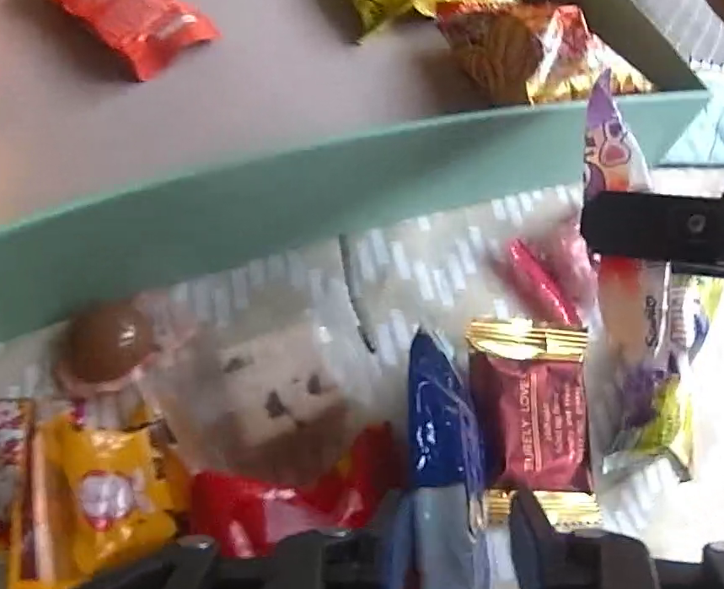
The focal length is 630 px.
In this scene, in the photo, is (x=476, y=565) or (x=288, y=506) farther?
(x=288, y=506)

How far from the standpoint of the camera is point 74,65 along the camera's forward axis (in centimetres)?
26.1

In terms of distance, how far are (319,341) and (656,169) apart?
207 millimetres

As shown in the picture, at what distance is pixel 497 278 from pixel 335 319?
0.070 meters

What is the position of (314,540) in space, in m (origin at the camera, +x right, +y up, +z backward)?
(-0.009, -0.040, -0.097)

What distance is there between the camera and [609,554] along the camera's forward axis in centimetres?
8.7

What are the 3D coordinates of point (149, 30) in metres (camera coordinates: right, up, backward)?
(-0.103, 0.124, -0.265)

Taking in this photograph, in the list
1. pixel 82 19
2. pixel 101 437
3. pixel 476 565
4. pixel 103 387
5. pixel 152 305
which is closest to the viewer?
pixel 476 565

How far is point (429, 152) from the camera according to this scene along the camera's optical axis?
214 millimetres

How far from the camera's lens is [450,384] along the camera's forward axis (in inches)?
6.21

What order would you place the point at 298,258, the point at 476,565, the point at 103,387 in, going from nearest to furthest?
the point at 476,565 < the point at 103,387 < the point at 298,258

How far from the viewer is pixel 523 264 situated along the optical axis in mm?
245

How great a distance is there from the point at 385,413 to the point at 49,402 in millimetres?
116

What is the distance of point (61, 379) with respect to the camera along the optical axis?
19.3cm

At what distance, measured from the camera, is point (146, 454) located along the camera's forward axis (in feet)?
0.555

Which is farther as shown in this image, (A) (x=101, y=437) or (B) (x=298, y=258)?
(B) (x=298, y=258)

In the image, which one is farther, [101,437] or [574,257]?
[574,257]

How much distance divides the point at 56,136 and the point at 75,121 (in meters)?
0.011

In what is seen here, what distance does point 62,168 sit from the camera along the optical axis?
23.4 cm

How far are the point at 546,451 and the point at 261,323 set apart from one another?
105 millimetres

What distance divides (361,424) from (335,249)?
71 mm

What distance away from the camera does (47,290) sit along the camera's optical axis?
0.610 feet

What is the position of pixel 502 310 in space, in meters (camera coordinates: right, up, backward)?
(0.055, -0.006, -0.241)
